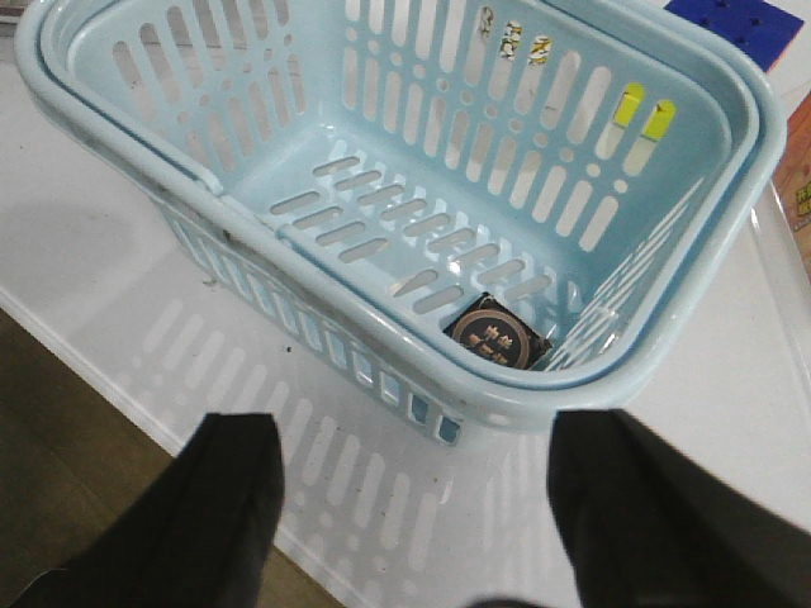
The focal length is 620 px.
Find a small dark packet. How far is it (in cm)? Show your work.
Position in the image: (488, 329)
Edge pixels: (465, 312), (532, 364)
Span in the image = sqrt((532 - 465)^2 + (364 - 312)^2) = 85 px
Real span ≈ 5.2 cm
Distance = focal length * real span / span in the image = 620 * 5.2 / 85 = 37.9 cm
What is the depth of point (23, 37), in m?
0.276
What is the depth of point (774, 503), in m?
0.384
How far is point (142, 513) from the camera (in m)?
0.085
